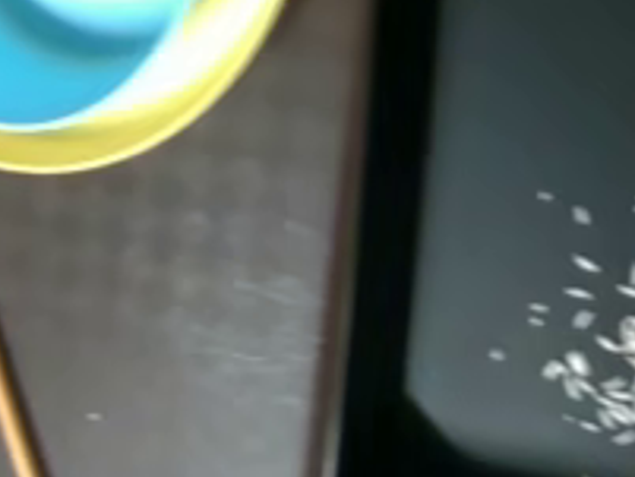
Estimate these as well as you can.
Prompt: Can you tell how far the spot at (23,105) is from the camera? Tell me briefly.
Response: Looks like 295 millimeters.

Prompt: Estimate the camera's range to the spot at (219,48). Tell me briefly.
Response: Around 300 millimeters.

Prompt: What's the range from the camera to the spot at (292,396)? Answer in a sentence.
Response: I'd say 330 millimeters.

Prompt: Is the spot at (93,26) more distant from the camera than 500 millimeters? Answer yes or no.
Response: No.

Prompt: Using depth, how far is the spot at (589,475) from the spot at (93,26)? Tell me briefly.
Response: roughly 199 millimeters

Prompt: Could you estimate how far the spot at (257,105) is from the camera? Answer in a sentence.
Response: That's 310 millimeters.

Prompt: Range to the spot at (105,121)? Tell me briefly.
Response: Roughly 319 millimeters.

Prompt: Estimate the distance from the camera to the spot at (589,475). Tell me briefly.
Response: Approximately 309 millimeters.

